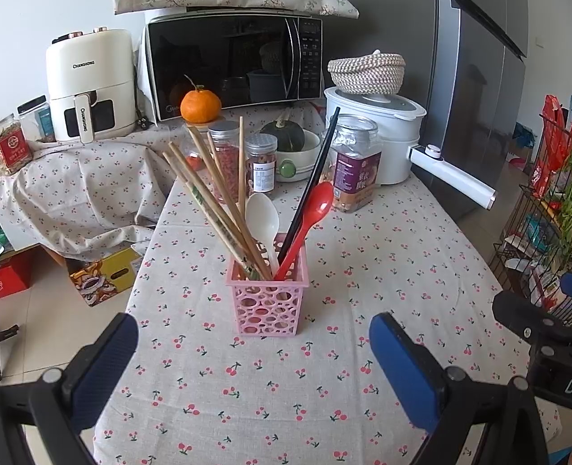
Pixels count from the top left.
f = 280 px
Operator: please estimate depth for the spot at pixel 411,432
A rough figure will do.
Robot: About 21cm
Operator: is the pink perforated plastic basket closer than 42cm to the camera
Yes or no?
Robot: Yes
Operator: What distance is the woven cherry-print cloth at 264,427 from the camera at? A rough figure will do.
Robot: About 22cm
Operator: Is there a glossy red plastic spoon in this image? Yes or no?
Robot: Yes
